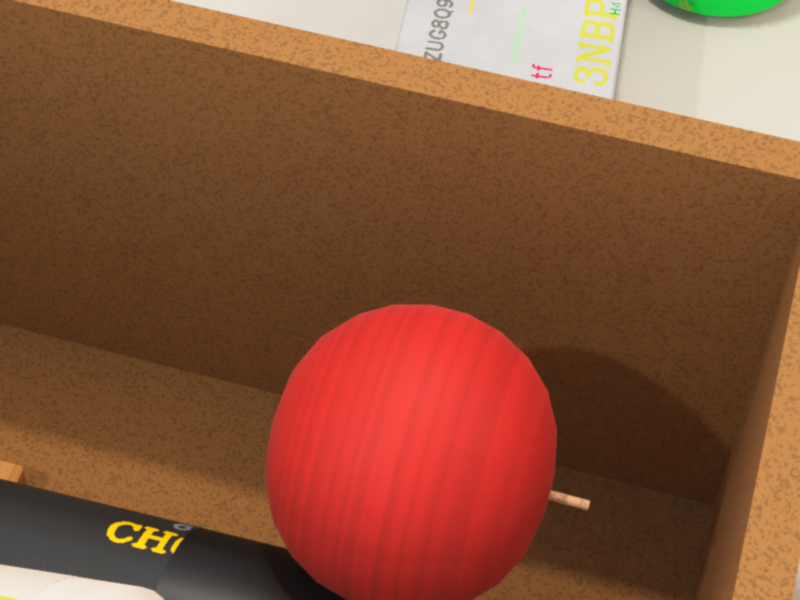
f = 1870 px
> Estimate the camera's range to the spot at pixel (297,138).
52 cm.
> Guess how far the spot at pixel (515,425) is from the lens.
44 cm.
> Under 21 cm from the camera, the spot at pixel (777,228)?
No.
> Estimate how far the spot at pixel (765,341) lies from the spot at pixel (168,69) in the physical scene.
19 cm.
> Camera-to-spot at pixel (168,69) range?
51 cm.
